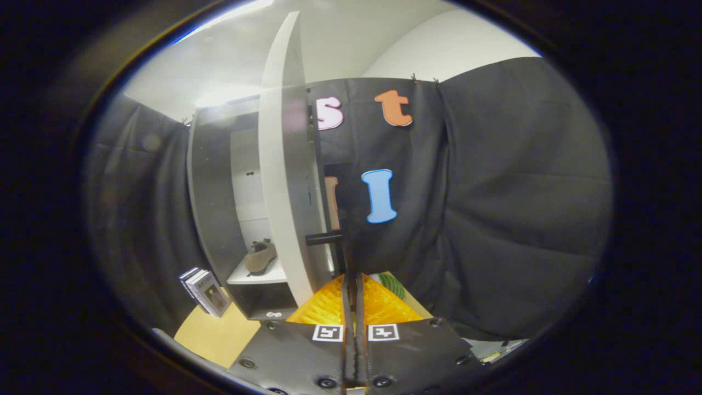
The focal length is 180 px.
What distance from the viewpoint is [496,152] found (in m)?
0.573

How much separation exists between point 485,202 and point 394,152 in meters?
0.525

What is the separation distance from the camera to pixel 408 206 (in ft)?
2.952

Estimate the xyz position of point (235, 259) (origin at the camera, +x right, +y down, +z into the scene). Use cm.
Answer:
(-42.5, 22.2, 50.0)

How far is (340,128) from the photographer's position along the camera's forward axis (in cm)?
80.9

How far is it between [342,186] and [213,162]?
0.595m

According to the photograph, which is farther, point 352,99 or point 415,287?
point 415,287

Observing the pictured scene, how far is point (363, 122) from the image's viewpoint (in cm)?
80.0

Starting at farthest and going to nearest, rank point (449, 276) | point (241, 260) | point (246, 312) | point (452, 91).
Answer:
1. point (449, 276)
2. point (452, 91)
3. point (241, 260)
4. point (246, 312)

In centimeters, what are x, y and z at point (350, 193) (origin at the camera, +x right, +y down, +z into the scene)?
(-2.8, -6.0, 87.9)

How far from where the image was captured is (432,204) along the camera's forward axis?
0.921 metres

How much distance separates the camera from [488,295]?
0.627m

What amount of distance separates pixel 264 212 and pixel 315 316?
690 mm

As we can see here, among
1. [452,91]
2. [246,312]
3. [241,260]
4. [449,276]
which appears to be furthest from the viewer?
[449,276]

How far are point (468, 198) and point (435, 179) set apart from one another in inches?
8.41

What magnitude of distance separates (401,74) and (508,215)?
112.6cm

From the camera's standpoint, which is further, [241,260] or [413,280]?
[413,280]

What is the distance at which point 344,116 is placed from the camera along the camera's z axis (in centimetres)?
79.6

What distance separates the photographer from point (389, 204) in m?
0.897

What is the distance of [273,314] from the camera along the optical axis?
476mm

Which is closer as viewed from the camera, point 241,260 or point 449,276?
point 241,260

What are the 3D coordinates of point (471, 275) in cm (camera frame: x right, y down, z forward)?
(63.3, 44.5, 75.9)

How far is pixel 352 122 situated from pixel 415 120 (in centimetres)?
33.0
